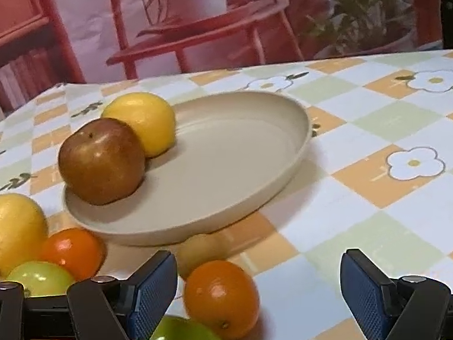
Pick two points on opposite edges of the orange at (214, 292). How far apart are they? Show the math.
Real size: about 3.9 cm
Opposite edges: (188, 274), (258, 323)
Apparent size = sqrt((258 - 188)^2 + (323 - 274)^2) = 85 px
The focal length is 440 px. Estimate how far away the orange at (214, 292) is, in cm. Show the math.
Distance from the camera = focal length * real size / apparent size = 440 * 3.9 / 85 = 20.2 cm
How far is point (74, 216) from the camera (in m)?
0.282
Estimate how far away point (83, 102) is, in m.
0.600
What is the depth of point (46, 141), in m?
0.505
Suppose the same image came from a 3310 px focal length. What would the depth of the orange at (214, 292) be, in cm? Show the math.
Distance from the camera = focal length * real size / apparent size = 3310 * 3.9 / 85 = 151.9 cm
